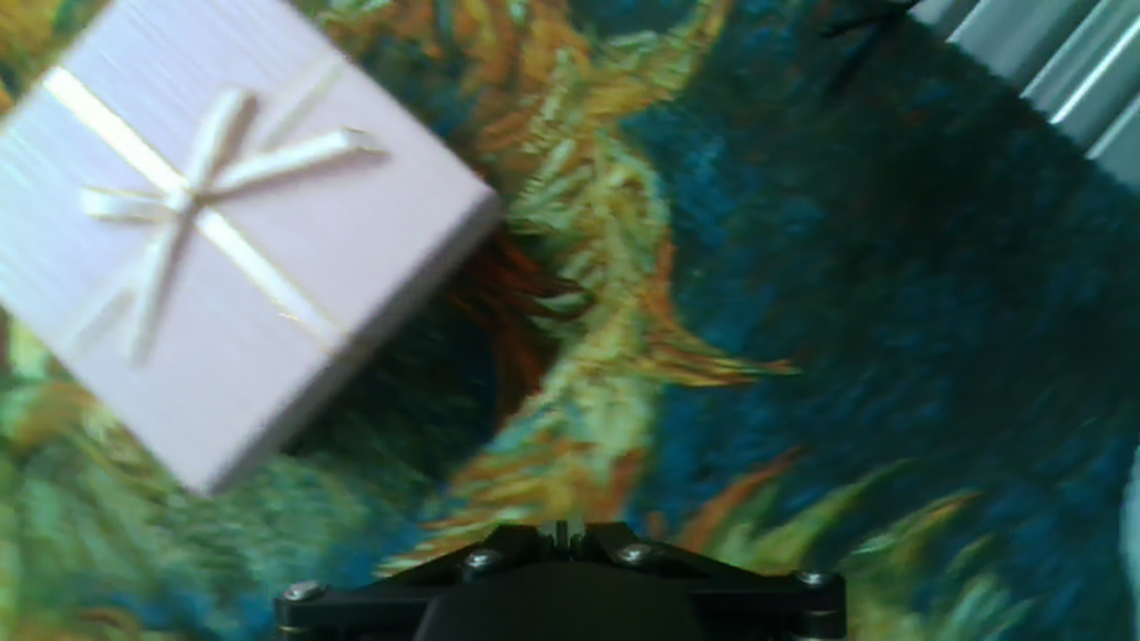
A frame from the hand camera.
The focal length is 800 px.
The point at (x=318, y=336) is 73 millimeters above the tabletop.
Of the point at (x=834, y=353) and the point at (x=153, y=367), the point at (x=153, y=367) is higher.
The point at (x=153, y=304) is 73 millimeters above the tabletop.
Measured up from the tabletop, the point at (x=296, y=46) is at 73 millimeters.
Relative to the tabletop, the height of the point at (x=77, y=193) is 72 millimeters.
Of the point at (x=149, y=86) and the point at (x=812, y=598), the point at (x=812, y=598) is higher.
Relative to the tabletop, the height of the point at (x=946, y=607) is 0 millimeters.
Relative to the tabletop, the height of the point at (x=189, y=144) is 73 millimeters.
